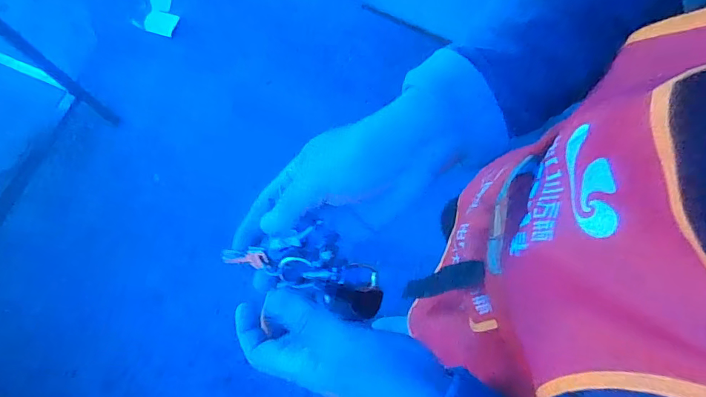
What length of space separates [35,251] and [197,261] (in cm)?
51.6

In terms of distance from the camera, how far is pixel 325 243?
360 millimetres

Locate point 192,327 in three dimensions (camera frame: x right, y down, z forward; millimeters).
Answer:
(-536, 432, 1494)

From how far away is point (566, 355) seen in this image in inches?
9.37

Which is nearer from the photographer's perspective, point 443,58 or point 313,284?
point 443,58

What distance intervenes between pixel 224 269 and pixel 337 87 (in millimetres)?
818

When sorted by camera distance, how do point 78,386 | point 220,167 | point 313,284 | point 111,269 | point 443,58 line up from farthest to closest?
point 220,167, point 111,269, point 78,386, point 313,284, point 443,58

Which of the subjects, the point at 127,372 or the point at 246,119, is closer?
the point at 127,372

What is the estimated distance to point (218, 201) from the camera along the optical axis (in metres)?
1.654

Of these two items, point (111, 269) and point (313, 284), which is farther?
point (111, 269)

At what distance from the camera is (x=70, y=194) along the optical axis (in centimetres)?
152.0

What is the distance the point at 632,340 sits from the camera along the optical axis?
0.202m

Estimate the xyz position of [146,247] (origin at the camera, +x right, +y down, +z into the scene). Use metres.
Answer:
(-0.711, 0.170, 1.540)

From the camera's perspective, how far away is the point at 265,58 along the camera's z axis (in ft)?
5.670

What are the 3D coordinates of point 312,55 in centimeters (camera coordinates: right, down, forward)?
(-15.7, -55.6, 173.2)

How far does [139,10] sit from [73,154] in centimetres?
70.7

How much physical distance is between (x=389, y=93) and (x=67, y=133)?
1186 mm

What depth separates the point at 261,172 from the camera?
1.720m

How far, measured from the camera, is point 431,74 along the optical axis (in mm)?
309

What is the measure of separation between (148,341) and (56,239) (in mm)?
461

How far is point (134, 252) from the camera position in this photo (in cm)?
152.6

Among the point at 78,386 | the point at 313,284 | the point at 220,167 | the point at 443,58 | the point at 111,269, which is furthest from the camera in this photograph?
the point at 220,167

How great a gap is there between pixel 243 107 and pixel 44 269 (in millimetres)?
880
